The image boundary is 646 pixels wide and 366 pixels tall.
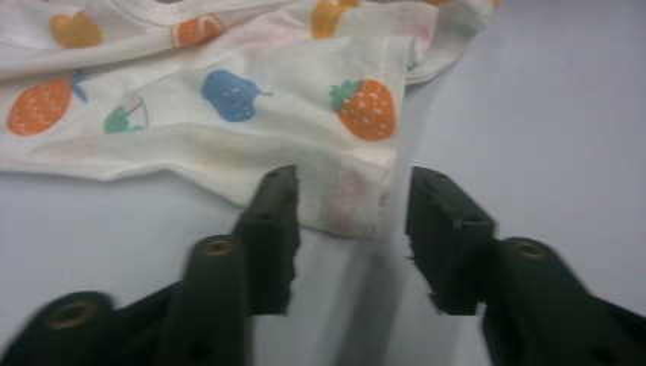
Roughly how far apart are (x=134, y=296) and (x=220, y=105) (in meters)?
0.08

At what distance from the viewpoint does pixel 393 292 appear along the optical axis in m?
0.11

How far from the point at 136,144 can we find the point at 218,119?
0.112ft

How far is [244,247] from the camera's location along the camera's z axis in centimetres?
7.3

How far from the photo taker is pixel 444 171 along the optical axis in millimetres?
135

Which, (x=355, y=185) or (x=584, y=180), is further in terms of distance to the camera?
(x=584, y=180)

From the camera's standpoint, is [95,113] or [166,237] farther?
[95,113]

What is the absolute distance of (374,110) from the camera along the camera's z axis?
0.12m

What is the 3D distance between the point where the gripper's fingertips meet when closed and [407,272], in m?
0.03

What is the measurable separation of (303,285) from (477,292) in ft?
0.20

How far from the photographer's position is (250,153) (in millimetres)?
120

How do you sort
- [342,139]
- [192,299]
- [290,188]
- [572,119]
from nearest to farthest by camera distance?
[192,299]
[290,188]
[342,139]
[572,119]

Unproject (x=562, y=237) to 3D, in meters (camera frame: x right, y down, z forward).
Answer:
(0.088, 0.020, 0.120)

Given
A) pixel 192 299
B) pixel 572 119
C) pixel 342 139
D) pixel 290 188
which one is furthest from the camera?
pixel 572 119

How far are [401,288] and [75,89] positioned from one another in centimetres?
17.4

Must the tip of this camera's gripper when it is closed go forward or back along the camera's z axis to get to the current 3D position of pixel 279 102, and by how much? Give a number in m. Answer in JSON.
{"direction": "forward", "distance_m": 0.023}

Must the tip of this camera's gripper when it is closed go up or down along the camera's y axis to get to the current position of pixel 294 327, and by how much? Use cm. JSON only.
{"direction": "down", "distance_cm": 4.0}

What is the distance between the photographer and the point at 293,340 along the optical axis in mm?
108

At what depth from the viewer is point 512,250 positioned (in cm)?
6.6

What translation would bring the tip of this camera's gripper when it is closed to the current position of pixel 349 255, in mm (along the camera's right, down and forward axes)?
(0, 19, 7)

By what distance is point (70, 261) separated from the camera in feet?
0.40

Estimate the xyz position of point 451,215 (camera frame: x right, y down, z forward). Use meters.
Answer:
(0.028, 0.007, 0.072)

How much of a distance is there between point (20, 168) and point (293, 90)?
121 millimetres

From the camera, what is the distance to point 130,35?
0.16m

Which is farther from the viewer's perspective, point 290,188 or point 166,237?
point 166,237

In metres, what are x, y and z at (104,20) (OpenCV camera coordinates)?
(-0.110, -0.082, 0.165)

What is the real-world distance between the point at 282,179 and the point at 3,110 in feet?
0.51
